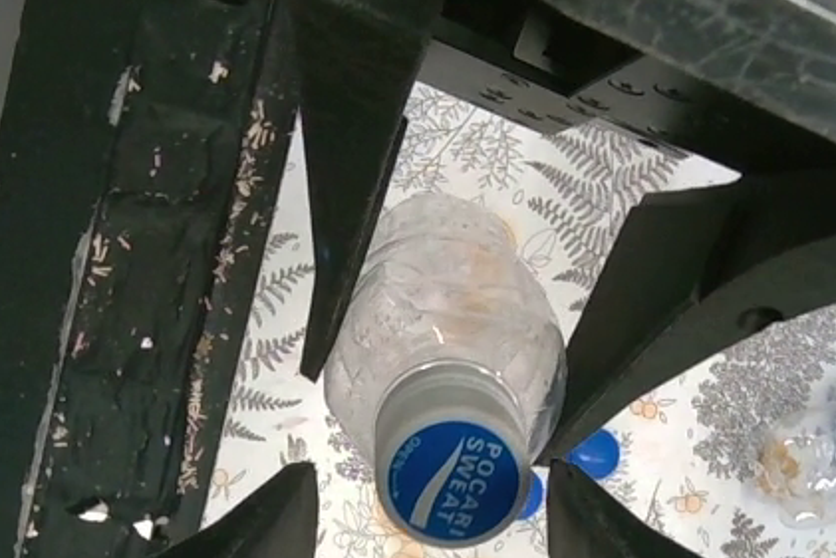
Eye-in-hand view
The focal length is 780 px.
What left-right shift would put the TCP in line with the cap at (449, 447)?
3 mm right

distance from fingertips to the bottle at (445, 374)?
(A) 36 mm (B) 24 mm
B

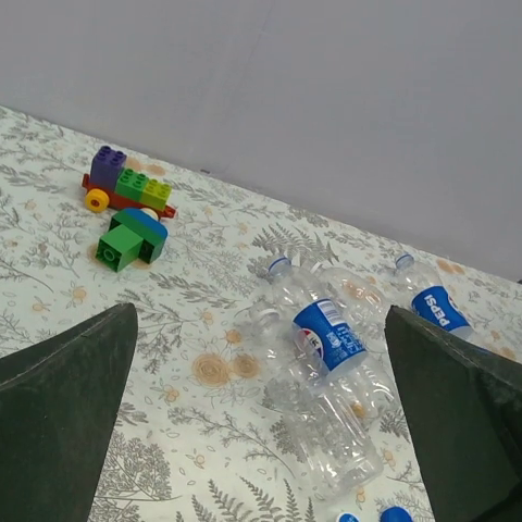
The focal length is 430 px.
What left-right shift would put the TCP in line with the bottle at (343, 459)?
(A) 80 mm right (B) 80 mm left
A

